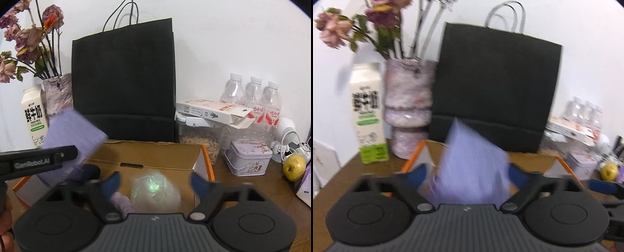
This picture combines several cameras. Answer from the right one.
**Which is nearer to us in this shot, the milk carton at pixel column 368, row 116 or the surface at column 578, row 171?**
Closer: the milk carton at pixel column 368, row 116

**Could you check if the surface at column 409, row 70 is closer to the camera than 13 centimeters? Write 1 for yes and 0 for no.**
0

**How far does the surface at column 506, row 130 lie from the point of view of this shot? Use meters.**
The surface at column 506, row 130 sits about 0.299 meters away.

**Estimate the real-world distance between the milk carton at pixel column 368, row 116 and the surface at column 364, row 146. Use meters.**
My estimate is 0.073 meters.

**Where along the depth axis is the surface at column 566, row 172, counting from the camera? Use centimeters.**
It's about 26.3 centimeters away.

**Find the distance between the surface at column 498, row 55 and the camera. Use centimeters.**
It's about 25.0 centimeters away.

